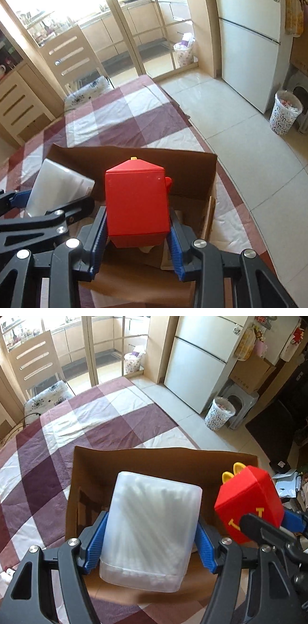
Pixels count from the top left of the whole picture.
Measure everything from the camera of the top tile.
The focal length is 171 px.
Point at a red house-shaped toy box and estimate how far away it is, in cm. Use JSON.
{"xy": [136, 204], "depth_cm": 10.2}
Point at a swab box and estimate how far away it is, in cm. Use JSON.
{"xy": [58, 184], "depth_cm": 15.1}
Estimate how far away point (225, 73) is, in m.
1.264
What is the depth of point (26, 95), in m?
0.950
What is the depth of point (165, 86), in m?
1.581
